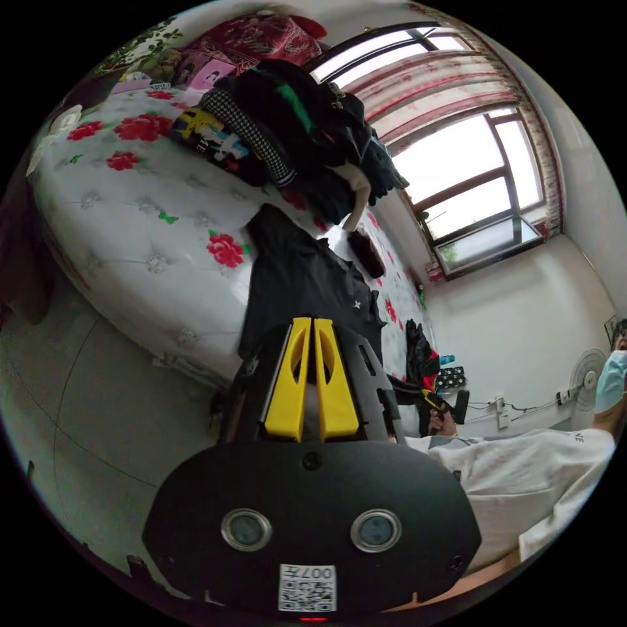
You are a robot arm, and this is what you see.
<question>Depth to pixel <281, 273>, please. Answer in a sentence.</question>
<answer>Relative to the camera, pixel <281, 273> sits at a depth of 18.3 inches.</answer>
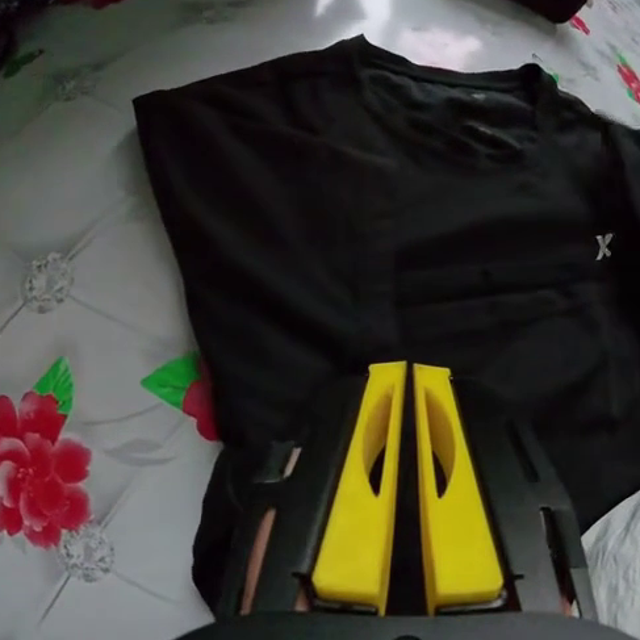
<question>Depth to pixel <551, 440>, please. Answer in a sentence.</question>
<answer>Relative to the camera, pixel <551, 440> sits at a depth of 9.8 inches.</answer>
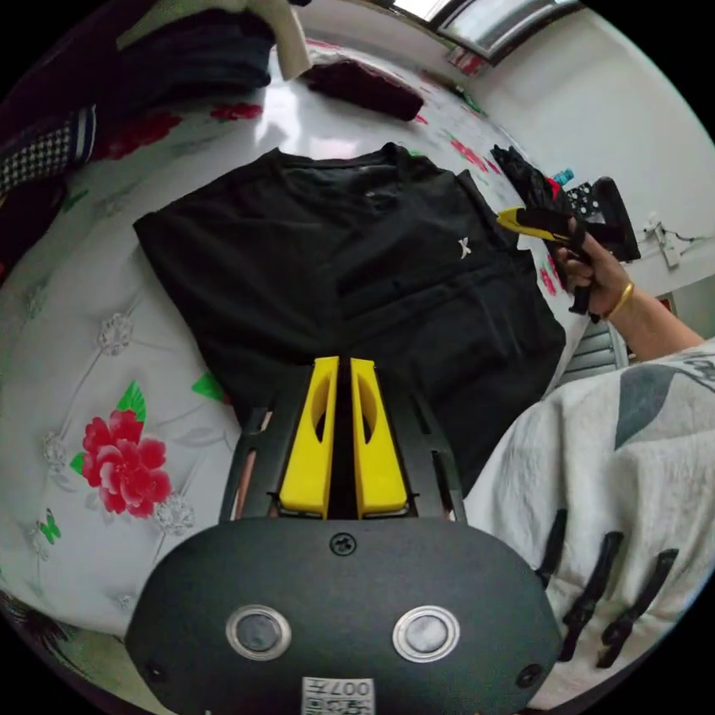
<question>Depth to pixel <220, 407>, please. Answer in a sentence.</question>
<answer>Relative to the camera, pixel <220, 407> sits at a depth of 7.0 inches.</answer>
